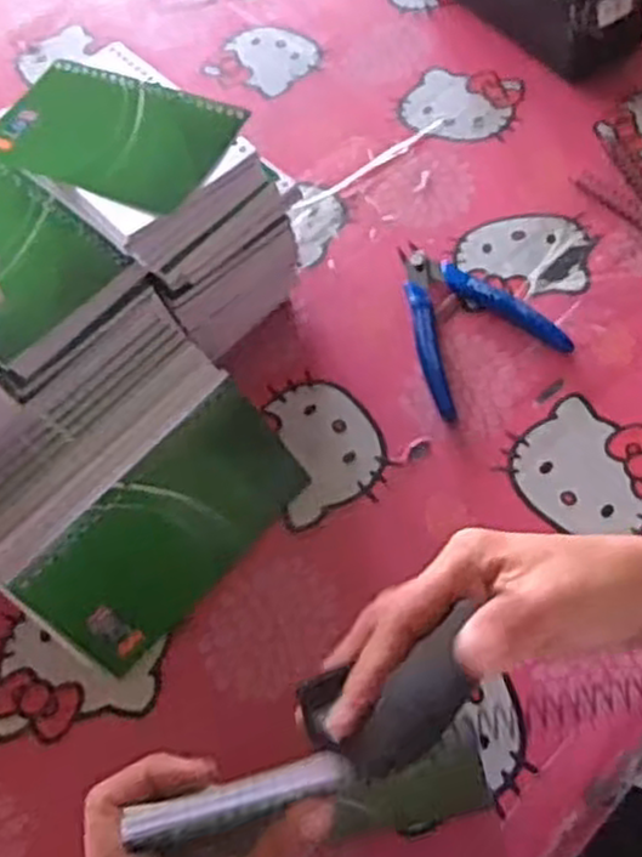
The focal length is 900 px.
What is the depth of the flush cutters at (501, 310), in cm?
52.4
